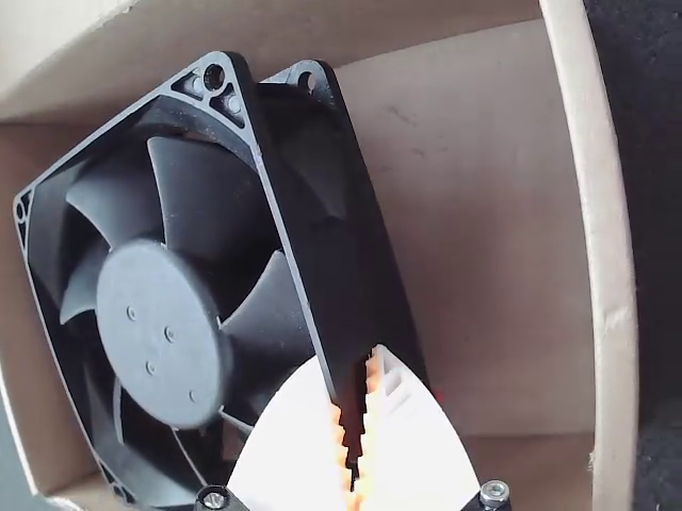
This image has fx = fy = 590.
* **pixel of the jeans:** Not in view.
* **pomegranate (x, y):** Not visible.
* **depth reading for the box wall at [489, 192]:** 16.7 centimetres.
